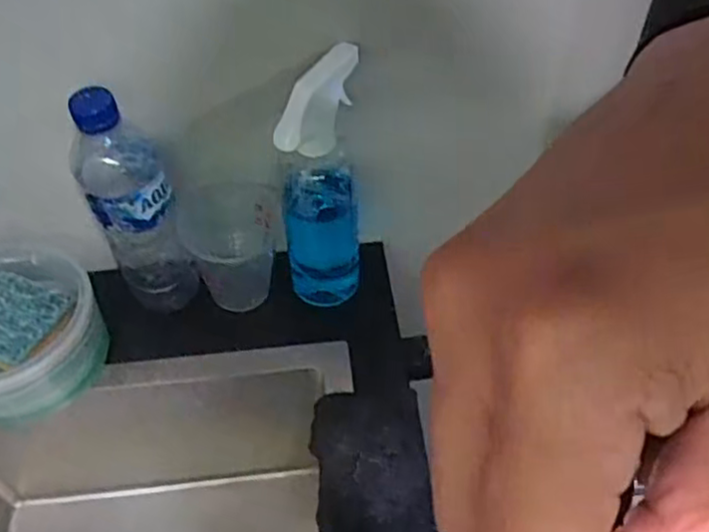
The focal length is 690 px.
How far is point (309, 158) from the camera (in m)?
0.546
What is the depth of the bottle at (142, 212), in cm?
56.2
